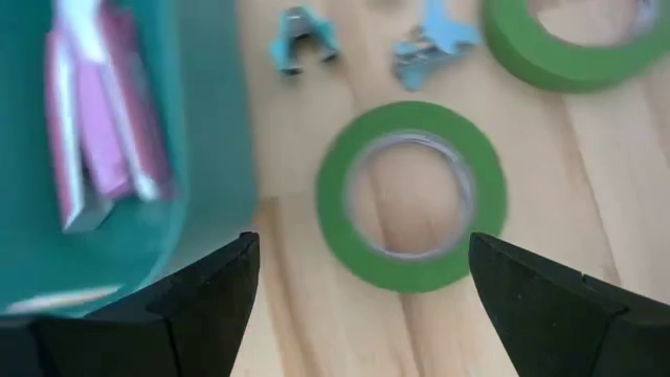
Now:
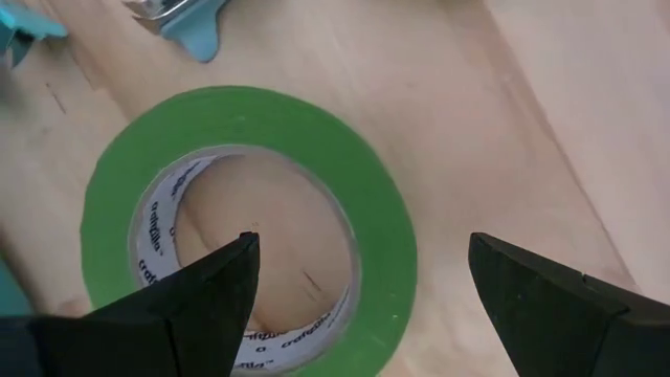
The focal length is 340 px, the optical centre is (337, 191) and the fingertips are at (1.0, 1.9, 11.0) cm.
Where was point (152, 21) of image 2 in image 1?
[394, 63]
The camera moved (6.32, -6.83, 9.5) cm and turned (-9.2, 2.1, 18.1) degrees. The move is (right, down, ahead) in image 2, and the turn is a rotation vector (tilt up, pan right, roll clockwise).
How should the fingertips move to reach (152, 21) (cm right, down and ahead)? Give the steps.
Same point in image 1: (394, 63)
Lens distortion: small
Corrected for the turn = (394, 63) rotated by (9.2, -2.1, -18.1) degrees = (331, -13)
Parallax in x = 331 - 152 = 179 px
Pixels from centre = 331 - 337 = -6 px
Depth = (focal length × move right - pixels from centre × move ahead) / parallax = (340 × 6.32 - (-6) × 9.5) / 179 = (2148.8 - (-57)) / 179 = 2205.8 / 179 = 12.3 cm
Right of the camera ≈ -6.8 cm
Down from the camera ≈ -6.3 cm
From the fingertips = (right, down, depth) - fingertips = (-6.8, -6.3, 12.3) - (1.0, 1.9, 11.0) = (-7.8, -8.2, 1.3) cm
Between the fingers? no
